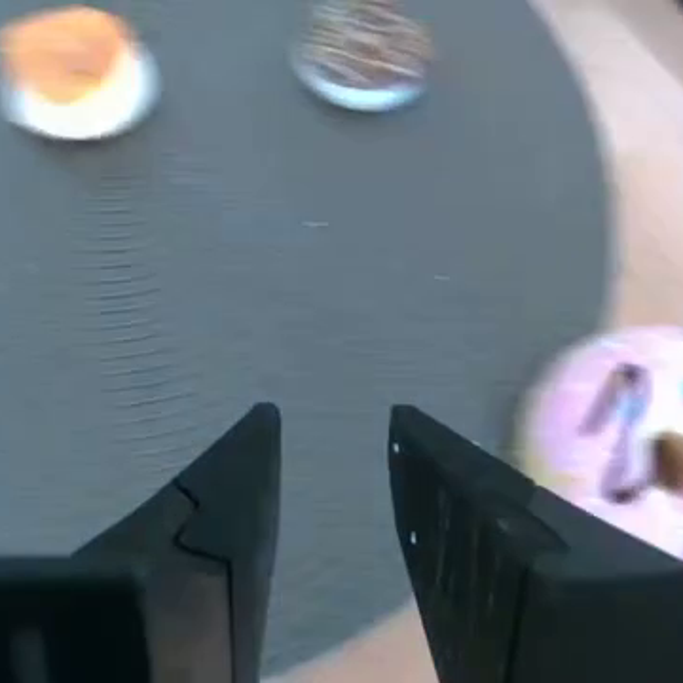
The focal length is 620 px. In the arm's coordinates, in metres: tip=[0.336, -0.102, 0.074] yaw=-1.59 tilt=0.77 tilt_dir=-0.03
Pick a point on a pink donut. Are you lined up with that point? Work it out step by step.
Pink donut: at (672, 446)
Going straight down, the gripper lands at: (312, 514)
Gap right in the image ≈ 0.095 m
Gap up in the image ≈ 0.013 m
Image right, in the arm's axes = (cos(yaw), sin(yaw)) = (cos(-1.59), sin(-1.59)) = (-0.019, -1.000)
Image up, in the arm's axes = (-sin(yaw), cos(yaw)) = (1.000, -0.019)
Move = gap right × image right + gap up × image up = 0.095 × (-0.019, -1.000) + 0.013 × (1.000, -0.019) = (0.011, -0.095) m
Goal = tip + move = (0.336, -0.102) + (0.011, -0.095) = (0.347, -0.197) m
Distance to move = √(0.011² + (-0.095)²) = 0.096 m
Lined up (within 0.02 m)? 0.096 ≥ 0.02, so no
